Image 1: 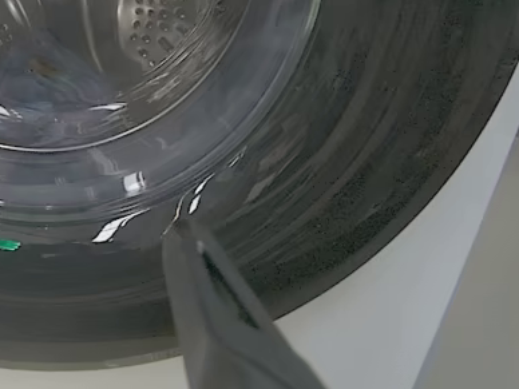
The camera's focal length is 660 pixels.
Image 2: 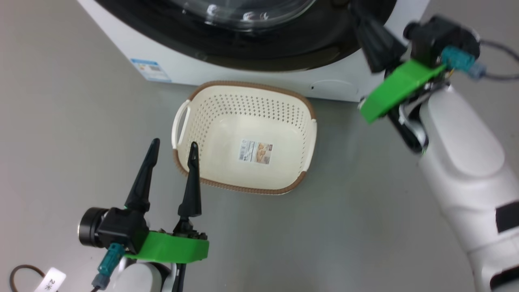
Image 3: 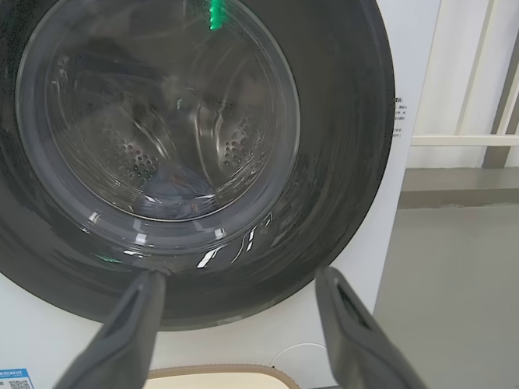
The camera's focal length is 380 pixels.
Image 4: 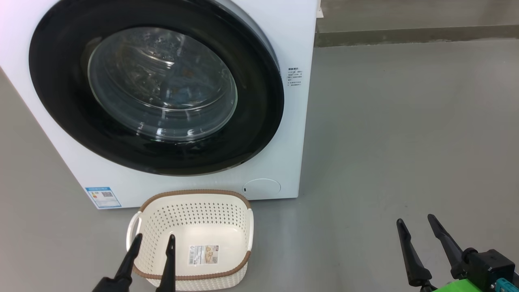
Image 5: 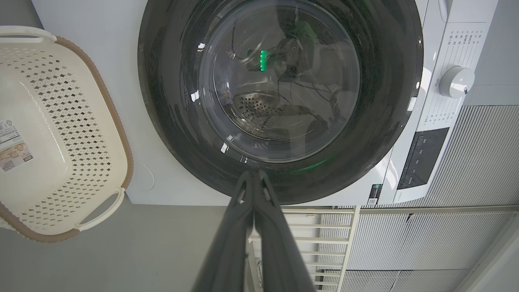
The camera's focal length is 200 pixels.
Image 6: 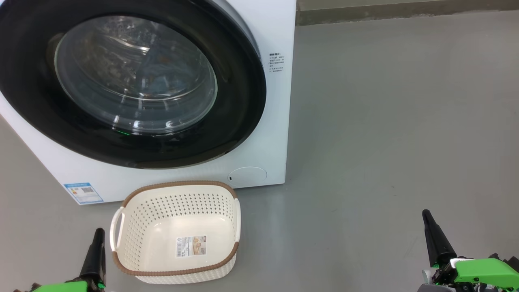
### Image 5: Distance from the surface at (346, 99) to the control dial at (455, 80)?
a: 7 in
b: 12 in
a

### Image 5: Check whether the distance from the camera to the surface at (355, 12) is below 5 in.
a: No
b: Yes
a

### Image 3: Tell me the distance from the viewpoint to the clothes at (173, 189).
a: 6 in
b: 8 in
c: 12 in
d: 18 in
d

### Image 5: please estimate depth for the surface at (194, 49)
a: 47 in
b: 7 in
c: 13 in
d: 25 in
c

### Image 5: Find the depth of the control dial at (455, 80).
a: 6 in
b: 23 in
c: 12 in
c

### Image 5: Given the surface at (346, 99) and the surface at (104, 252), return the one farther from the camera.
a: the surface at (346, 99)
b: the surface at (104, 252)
b

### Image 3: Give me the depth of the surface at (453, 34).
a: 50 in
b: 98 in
a

